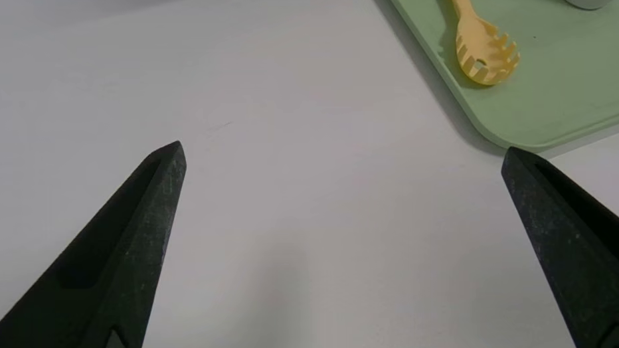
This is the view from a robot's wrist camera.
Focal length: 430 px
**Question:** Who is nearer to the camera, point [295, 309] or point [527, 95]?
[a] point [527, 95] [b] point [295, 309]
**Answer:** b

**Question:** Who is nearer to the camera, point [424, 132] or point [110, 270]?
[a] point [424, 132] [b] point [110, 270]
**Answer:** b

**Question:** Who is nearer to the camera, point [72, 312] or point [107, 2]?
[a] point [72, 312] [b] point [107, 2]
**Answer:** a

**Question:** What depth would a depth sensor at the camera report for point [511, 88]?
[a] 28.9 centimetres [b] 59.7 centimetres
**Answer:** a

